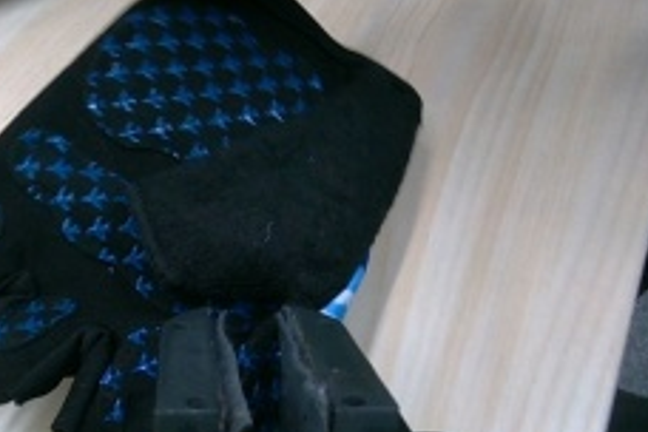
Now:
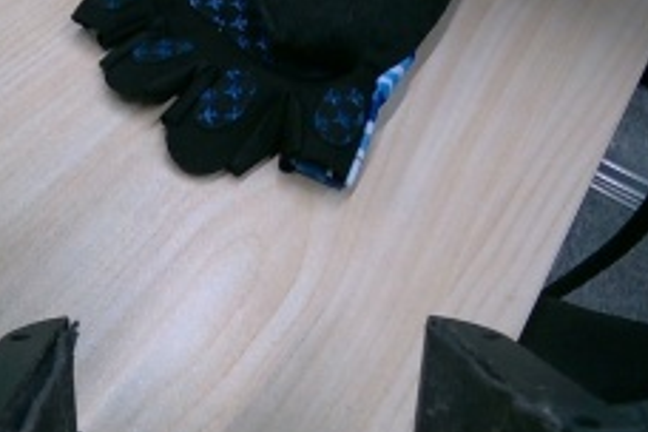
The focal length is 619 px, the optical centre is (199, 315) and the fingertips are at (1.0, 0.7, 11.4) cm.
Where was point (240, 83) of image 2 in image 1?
[153, 349]
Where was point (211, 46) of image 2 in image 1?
[100, 301]
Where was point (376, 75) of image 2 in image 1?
[319, 310]
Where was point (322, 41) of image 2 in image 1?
[235, 272]
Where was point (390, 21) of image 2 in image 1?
[330, 223]
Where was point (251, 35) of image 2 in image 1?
[152, 275]
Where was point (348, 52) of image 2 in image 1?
[273, 282]
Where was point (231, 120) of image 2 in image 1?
[151, 412]
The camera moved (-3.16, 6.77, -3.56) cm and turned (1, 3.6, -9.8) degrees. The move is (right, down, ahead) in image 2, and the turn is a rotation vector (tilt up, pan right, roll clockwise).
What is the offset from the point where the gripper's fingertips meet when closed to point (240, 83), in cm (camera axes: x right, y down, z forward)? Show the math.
Same point in image 1: (153, 349)
Lens distortion: small
Corrected for the turn = (153, 349) rotated by (-1, -3.6, 9.8) degrees = (108, 348)
Disparity in y = 348 - 83 = 265 px
Pixels from centre = 348 - 315 = 33 px
Depth = (focal length * move down - pixels from centre * move ahead) / disparity = (619 * 6.77 - 33 * (-3.56)) / 265 = (4190.63 - (-117.48)) / 265 = 4308.11 / 265 = 16.3 cm
Right of the camera = (x - centre x) * depth / focal length = (240 - 199) * 16.3 / 619 = 1.1 cm
Down from the camera = (y - centre y) * depth / focal length = (83 - 315) * 16.3 / 619 = -6.1 cm
From the fingertips = (right, down, depth) - fingertips = (1.1, -6.1, 16.3) - (1.0, 0.7, 11.4) = (0.1, -6.8, 4.9) cm
Between the fingers? no
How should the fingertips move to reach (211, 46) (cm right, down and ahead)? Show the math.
Same point in image 1: (100, 301)
Lens distortion: small
Corrected for the turn = (100, 301) rotated by (-1, -3.6, 9.8) degrees = (63, 291)
Disparity in y = 291 - 46 = 245 px
Pixels from centre = 291 - 315 = -24 px
Depth = (focal length * move down - pixels from centre * move ahead) / disparity = (619 * 6.77 - (-24) * (-3.56)) / 245 = (4190.63 - 85.44) / 245 = 4105.19 / 245 = 16.8 cm
Right of the camera = (x - centre x) * depth / focal length = (211 - 199) * 16.8 / 619 = 0.3 cm
Down from the camera = (y - centre y) * depth / focal length = (46 - 315) * 16.8 / 619 = -7.3 cm
From the fingertips = (right, down, depth) - fingertips = (0.3, -7.3, 16.8) - (1.0, 0.7, 11.4) = (-0.7, -8.0, 5.4) cm
Between the fingers? no
